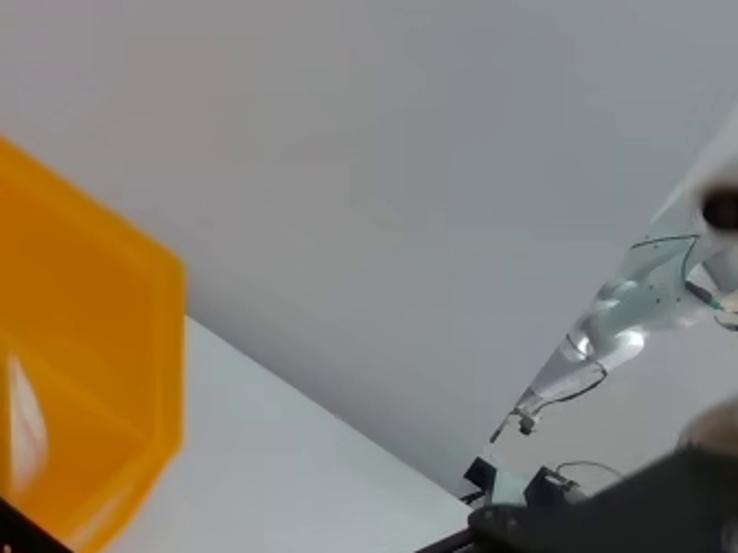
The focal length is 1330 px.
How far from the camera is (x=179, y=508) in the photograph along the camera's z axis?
0.568 m

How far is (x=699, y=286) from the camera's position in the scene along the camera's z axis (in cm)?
180.5

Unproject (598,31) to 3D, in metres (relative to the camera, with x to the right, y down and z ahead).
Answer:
(0.119, -0.128, 0.725)

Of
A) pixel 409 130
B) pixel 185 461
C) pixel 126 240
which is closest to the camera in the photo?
pixel 126 240

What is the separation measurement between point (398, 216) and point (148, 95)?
159 millimetres

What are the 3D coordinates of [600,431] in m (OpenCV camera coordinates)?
(0.388, 0.262, 2.298)

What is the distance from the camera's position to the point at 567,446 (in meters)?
2.315

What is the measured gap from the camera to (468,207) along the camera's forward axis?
0.756 m

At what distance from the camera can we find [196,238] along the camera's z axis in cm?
77.9

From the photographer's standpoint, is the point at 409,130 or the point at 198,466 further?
the point at 409,130

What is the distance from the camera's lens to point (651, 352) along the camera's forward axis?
225.0 centimetres

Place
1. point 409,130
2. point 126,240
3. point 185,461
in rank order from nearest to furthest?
1. point 126,240
2. point 185,461
3. point 409,130

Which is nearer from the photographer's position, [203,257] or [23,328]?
[23,328]

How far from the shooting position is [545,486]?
7.177ft

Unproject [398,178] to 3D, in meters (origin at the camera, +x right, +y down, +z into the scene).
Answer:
(0.016, -0.055, 0.757)

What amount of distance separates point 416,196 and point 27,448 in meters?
0.365

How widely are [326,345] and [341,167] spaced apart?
106mm

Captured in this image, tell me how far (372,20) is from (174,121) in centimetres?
12.6

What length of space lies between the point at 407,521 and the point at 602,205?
0.677 feet

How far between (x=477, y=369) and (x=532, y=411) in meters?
1.176

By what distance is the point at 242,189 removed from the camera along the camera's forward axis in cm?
76.9

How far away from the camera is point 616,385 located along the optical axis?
2275 millimetres
